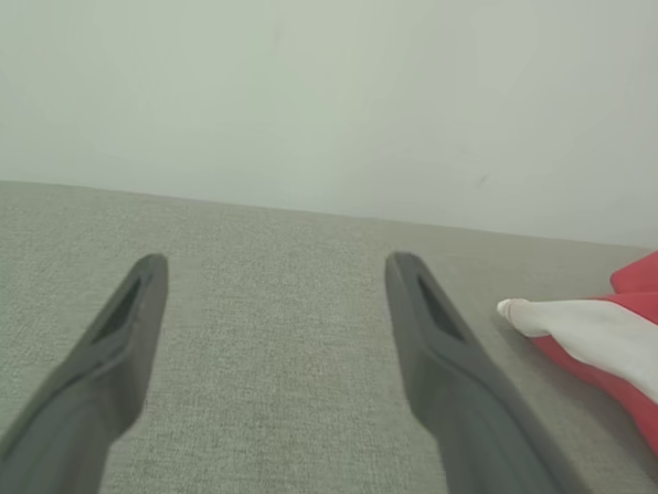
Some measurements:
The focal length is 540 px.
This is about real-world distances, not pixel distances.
<question>The point at (239, 420) is how far from the point at (316, 376)? A rough figure will do. Tell me briefly.</question>
<answer>Around 50 mm.</answer>
<question>The point at (377, 81) further away than the point at (316, 376)? (yes/no)</question>
<answer>Yes.</answer>
<question>Depth of the point at (554, 218) from the viewer? A rough figure will do. Tell me briefly.</question>
<answer>About 697 mm from the camera.</answer>
